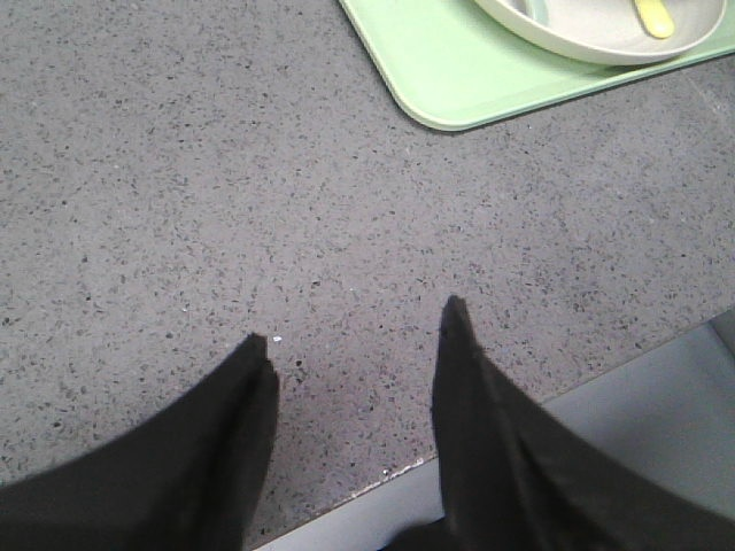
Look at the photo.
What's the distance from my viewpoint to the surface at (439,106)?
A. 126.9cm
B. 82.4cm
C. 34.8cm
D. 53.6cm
C
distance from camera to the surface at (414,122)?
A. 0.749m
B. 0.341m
B
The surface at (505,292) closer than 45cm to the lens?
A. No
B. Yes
B
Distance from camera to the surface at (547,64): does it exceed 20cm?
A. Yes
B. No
A
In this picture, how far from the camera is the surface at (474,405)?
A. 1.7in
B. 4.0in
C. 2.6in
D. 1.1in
B
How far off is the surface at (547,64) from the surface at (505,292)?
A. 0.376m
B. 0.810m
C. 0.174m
C
